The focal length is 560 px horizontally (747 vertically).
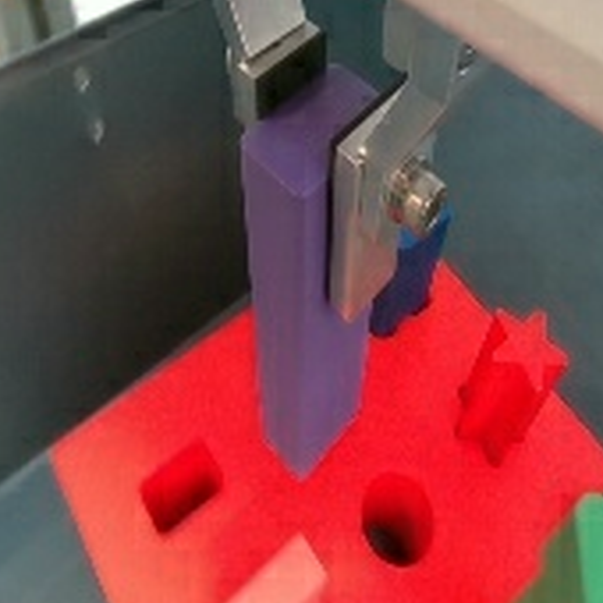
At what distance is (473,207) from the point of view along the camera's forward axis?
38.0 centimetres

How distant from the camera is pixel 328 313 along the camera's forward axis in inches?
6.08

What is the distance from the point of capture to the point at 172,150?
12.15 inches

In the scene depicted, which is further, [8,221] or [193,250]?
[193,250]

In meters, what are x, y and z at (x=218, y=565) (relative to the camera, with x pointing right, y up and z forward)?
(-0.037, -0.088, 0.239)

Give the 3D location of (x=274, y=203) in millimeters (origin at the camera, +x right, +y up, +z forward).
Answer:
(-6, 17, 131)

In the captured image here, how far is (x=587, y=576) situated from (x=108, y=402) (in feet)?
0.885

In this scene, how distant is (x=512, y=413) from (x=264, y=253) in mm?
158

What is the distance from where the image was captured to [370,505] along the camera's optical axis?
0.279 meters

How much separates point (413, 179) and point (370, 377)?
0.185 m

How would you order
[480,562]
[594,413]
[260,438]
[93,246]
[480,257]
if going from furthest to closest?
[480,257] > [594,413] > [93,246] > [260,438] > [480,562]

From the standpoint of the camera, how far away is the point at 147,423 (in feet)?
0.890

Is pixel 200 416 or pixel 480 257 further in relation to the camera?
pixel 480 257

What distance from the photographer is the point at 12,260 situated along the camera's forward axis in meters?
0.269

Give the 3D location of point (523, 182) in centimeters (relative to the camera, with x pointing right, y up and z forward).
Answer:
(14.4, 5.7, 36.4)

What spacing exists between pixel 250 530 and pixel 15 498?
14.3 cm

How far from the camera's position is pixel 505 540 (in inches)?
10.04

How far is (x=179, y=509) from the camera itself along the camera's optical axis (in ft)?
0.927

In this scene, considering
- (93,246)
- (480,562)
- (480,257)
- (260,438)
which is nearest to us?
(480,562)

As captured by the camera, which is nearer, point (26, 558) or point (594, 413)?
point (26, 558)

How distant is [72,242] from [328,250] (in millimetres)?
194

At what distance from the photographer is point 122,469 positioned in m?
0.258

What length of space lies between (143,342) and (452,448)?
18.7cm
